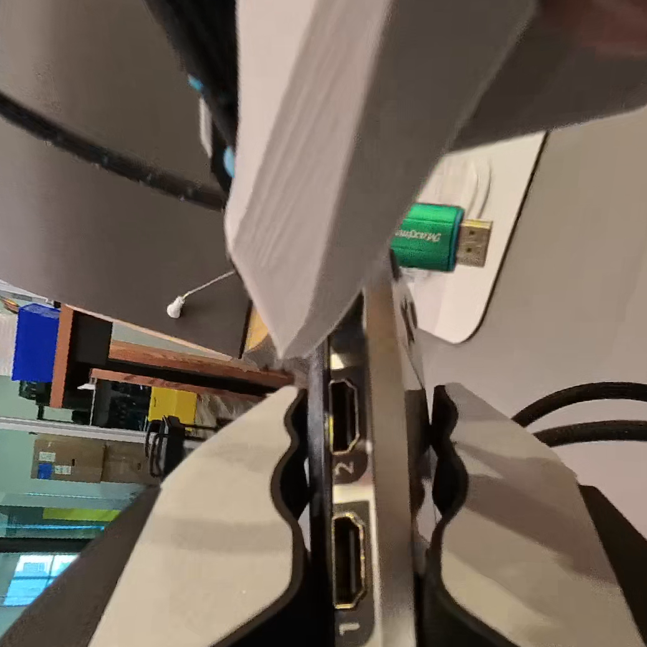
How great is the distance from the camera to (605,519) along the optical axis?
2.93 inches

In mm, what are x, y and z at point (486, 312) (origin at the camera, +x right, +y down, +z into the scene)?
(132, -3, 397)

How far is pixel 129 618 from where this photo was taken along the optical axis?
64mm

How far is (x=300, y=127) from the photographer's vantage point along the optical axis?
0.173ft

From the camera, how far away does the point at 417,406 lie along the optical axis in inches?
4.11

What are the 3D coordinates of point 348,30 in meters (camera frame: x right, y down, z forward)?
(0.002, -0.021, 0.043)

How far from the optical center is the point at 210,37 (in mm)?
72

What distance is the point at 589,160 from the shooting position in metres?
0.34

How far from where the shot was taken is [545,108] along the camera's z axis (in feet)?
0.21

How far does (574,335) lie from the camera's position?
30.8cm
